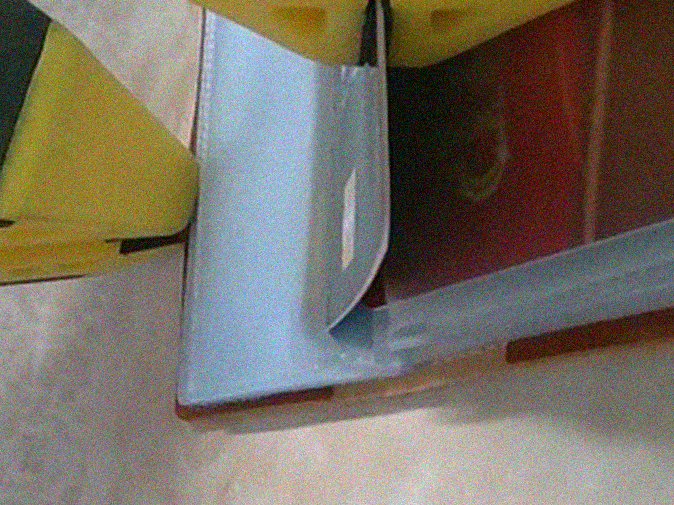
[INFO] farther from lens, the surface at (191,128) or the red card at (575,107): surface at (191,128)
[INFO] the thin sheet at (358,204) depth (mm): 109
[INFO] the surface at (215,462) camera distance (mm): 161
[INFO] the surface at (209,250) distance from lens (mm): 159
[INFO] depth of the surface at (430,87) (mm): 102
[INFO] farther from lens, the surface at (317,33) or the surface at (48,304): surface at (48,304)
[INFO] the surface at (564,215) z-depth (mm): 81
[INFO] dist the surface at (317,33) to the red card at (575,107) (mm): 26
